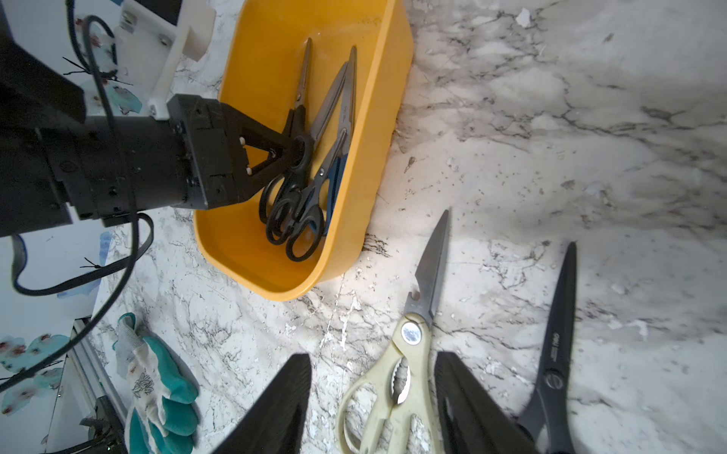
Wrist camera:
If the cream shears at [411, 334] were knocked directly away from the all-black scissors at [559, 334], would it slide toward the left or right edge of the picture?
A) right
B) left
B)

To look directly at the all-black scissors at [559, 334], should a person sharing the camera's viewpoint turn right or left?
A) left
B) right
B)

